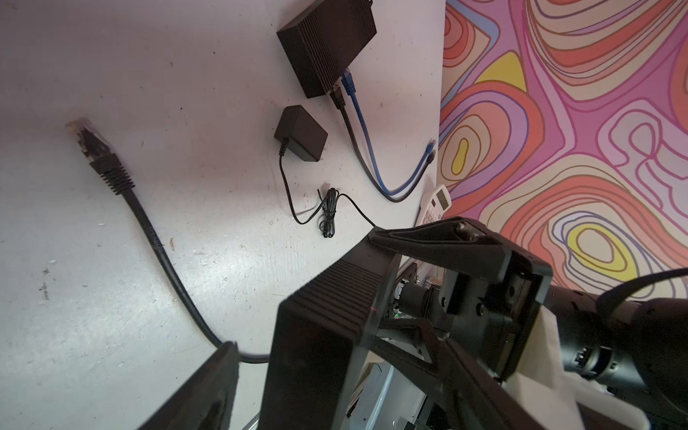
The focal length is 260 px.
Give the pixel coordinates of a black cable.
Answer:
[159, 247]

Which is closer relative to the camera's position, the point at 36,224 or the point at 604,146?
the point at 36,224

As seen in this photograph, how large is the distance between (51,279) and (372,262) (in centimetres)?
19.0

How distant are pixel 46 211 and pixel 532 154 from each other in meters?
0.801

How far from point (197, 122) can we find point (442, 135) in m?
0.685

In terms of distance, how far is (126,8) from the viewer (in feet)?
0.518

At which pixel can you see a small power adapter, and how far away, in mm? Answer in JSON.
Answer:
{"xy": [301, 133], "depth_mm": 259}

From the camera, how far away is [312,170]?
317 millimetres

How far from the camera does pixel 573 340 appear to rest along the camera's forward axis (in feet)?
0.533

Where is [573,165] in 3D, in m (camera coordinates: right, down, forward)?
(0.517, -0.106, 0.588)

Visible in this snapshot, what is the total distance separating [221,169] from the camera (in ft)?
0.733

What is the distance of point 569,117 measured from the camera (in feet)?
1.877

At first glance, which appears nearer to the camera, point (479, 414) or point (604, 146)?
point (479, 414)

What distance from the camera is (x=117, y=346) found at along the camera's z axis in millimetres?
181

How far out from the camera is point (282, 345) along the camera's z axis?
0.295ft

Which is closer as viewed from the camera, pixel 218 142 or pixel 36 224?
pixel 36 224

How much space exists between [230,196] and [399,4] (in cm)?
42.1

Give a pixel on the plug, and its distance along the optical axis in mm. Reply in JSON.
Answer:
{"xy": [88, 137], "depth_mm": 148}

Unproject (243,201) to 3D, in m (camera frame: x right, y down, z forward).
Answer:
(-0.096, -0.012, 0.246)

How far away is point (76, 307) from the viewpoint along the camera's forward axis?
0.161 meters
